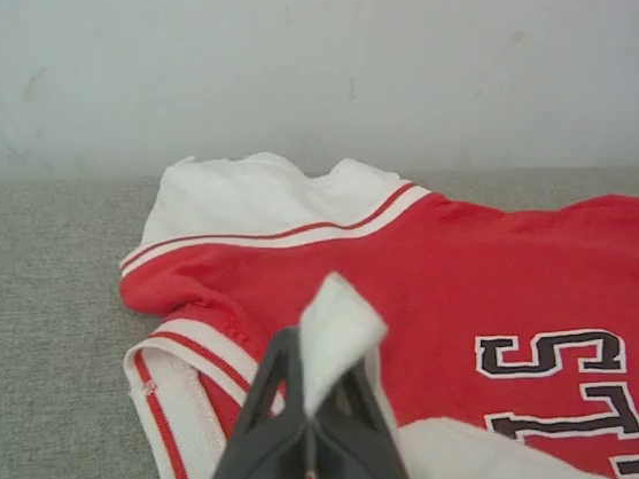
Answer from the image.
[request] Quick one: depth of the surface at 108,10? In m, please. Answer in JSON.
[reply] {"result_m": 0.376}
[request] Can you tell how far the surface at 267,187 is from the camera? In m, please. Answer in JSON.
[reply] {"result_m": 0.312}
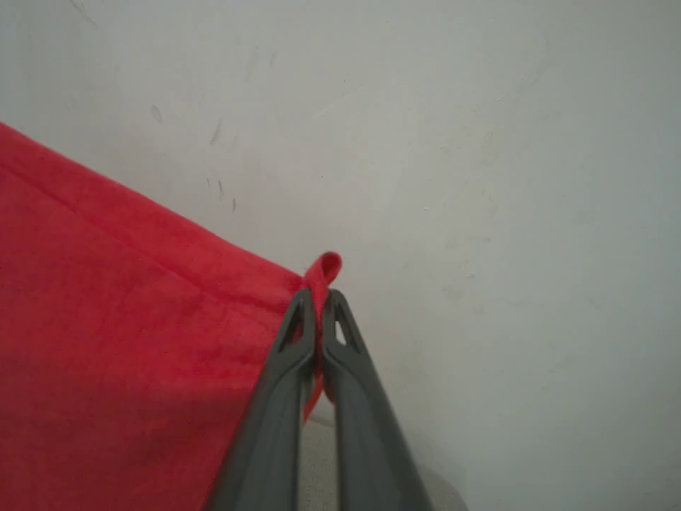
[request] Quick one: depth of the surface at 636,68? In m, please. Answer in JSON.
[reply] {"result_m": 0.276}
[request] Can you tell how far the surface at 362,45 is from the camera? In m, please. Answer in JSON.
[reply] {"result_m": 0.289}
